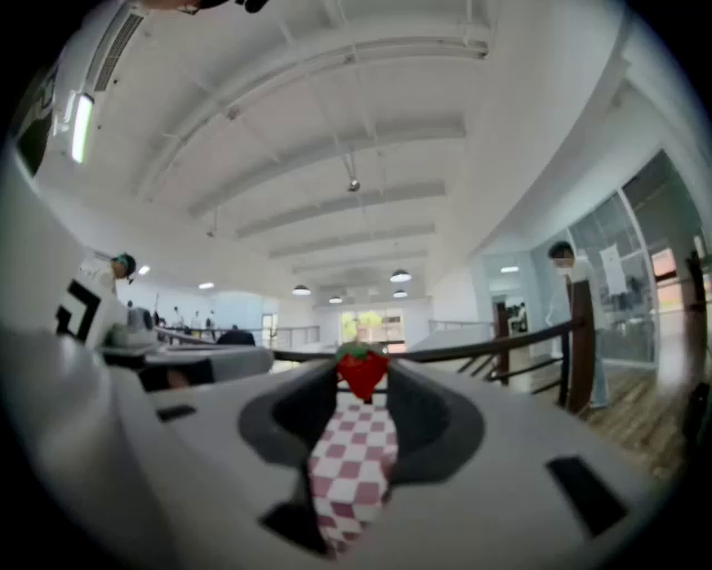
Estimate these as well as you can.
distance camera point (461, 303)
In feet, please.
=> ~12.3 feet.
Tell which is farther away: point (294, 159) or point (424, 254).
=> Point (424, 254).
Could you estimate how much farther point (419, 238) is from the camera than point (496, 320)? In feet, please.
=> ~9.7 feet.
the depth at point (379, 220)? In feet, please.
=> ~14.0 feet.
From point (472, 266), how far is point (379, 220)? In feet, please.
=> ~8.2 feet.
